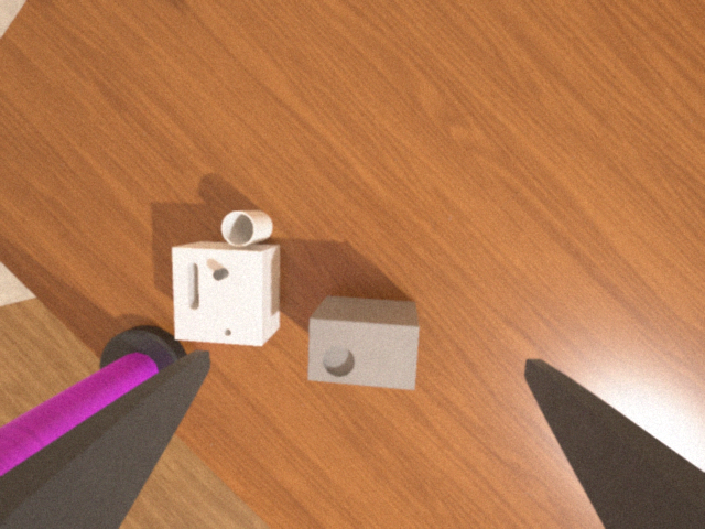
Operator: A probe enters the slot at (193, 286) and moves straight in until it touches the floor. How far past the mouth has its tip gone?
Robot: approx. 15 mm
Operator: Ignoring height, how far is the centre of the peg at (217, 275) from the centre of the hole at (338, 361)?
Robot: approx. 122 mm
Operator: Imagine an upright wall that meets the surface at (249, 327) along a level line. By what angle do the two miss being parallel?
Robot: approx. 90 deg
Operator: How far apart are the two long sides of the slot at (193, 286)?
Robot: approx. 10 mm
